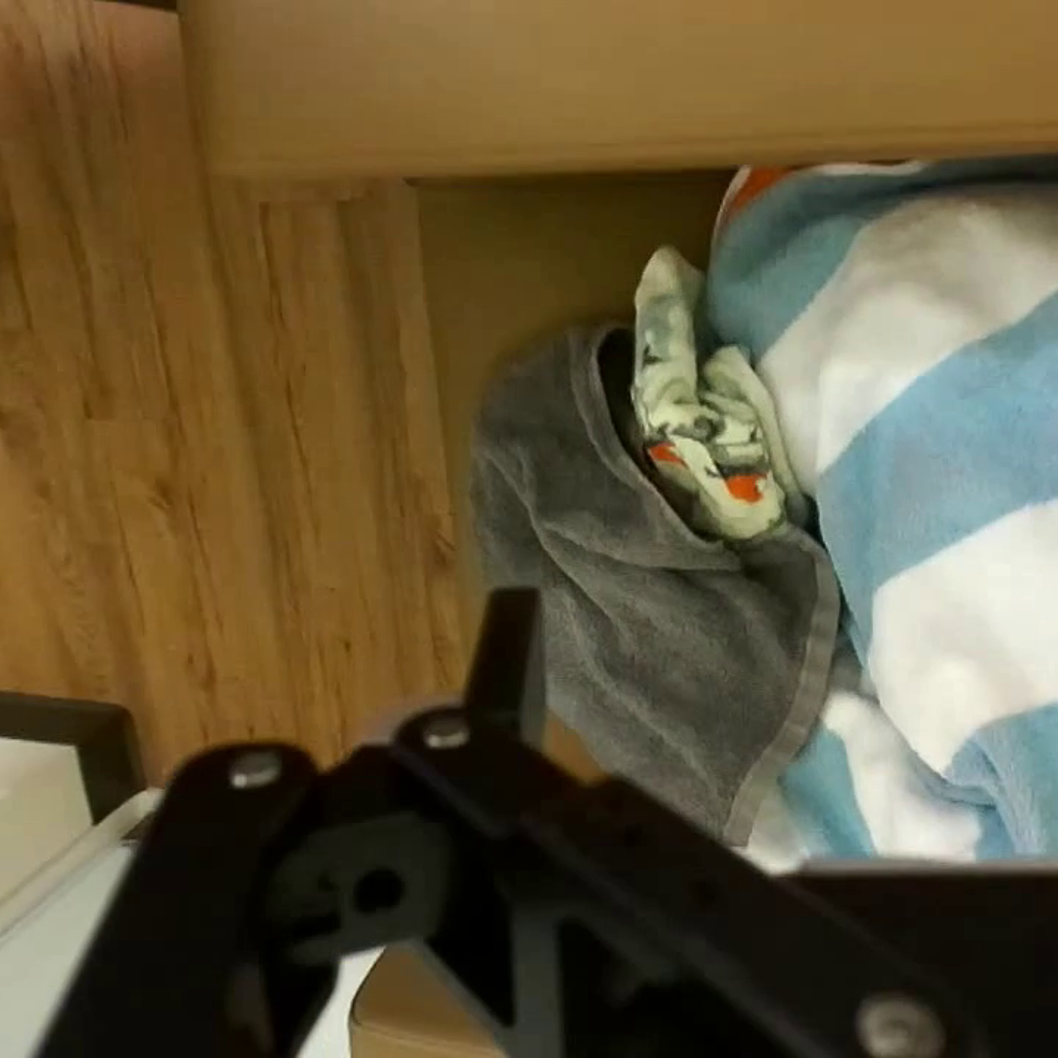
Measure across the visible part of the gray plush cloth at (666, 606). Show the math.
True size ≈ 32.2 cm
Opposite edges: (484, 404), (796, 750)
Apparent size = √((796 − 484)² + (750 − 404)²) = 466 px
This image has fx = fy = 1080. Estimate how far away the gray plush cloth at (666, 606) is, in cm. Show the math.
Depth = focal length × true size / apparent size = 1080 × 32.2 / 466 = 74.6 cm
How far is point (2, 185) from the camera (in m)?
1.42
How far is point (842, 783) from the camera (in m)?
0.69
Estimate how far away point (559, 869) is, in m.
0.09
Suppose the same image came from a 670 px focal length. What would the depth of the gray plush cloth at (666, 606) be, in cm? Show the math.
Depth = focal length × true size / apparent size = 670 × 32.2 / 466 = 46.3 cm
